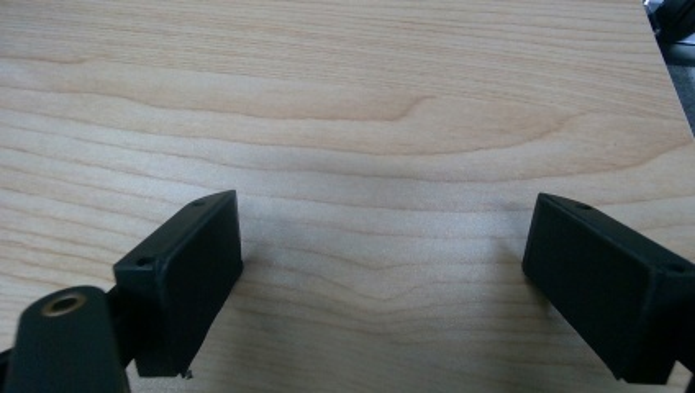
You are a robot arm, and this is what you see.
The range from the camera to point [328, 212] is 11.2 centimetres.
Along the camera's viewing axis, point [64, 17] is 15.5 centimetres out.
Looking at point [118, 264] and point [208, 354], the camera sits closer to point [118, 264].
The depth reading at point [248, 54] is 14.3 centimetres.
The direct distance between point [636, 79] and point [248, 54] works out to 15.1 centimetres.
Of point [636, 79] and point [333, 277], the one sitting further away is point [636, 79].
